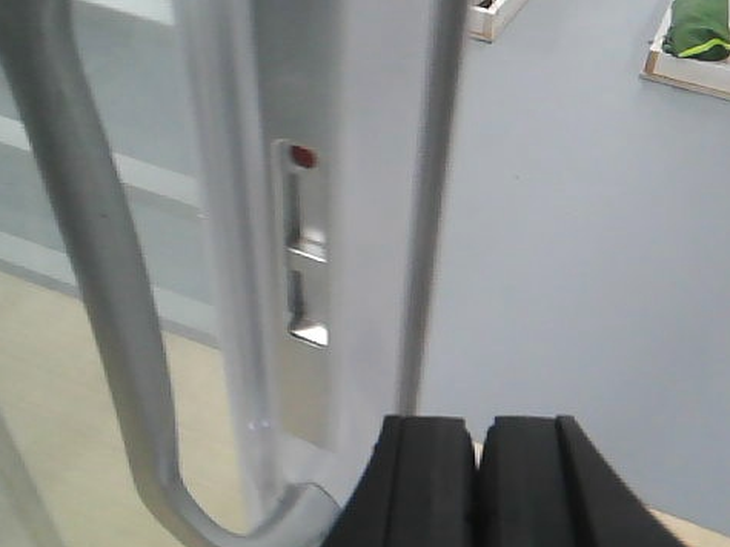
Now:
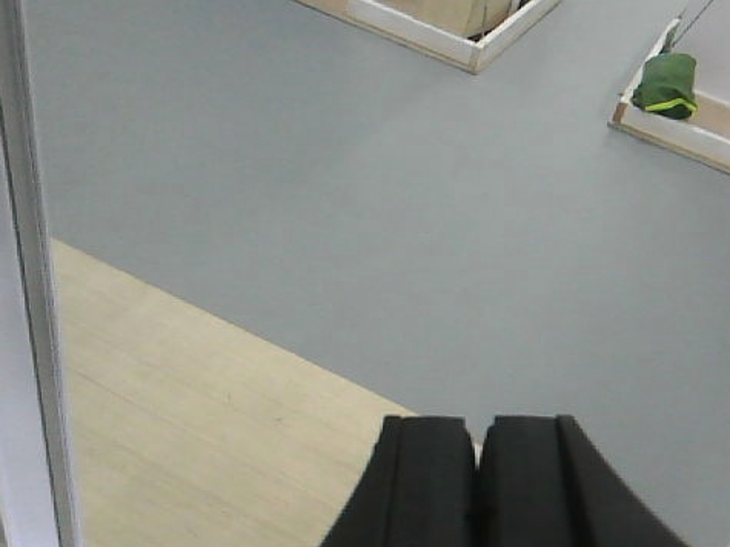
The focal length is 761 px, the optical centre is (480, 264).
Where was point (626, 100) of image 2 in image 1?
[657, 48]
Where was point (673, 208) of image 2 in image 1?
[723, 163]
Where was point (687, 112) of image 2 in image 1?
[725, 53]
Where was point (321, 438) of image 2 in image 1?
hidden
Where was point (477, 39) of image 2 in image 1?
[488, 4]
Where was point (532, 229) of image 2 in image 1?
[572, 211]
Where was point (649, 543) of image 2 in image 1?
on the gripper
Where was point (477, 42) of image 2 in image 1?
[488, 7]
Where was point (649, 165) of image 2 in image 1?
[690, 117]
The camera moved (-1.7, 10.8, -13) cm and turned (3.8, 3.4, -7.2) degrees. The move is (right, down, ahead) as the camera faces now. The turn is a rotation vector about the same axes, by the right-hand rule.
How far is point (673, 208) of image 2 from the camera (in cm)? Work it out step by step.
In image 1: (723, 163)
Lens distortion: small
With the camera's turn undone = (723, 163) rotated by (-3.8, -3.4, 7.2) degrees = (680, 243)
Shift in y = 243 - 208 = 35 px
Pixels from centre = 243 - 264 = -21 px
Depth = (focal length * move down - pixels from centre * move ahead) / shift = (761 * 10.8 - (-21) * (-13)) / 35 = (8218.8 - 273) / 35 = 7945.8 / 35 = 227.0 cm
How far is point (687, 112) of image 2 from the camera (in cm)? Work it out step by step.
In image 1: (725, 53)
Lens distortion: small
With the camera's turn undone = (725, 53) rotated by (-3.8, -3.4, 7.2) degrees = (693, 138)
Shift in y = 138 - 112 = 26 px
Pixels from centre = 138 - 264 = -126 px
Depth = (focal length * move down - pixels from centre * move ahead) / shift = (761 * 10.8 - (-126) * (-13)) / 26 = (8218.8 - 1638) / 26 = 6580.8 / 26 = 253.1 cm
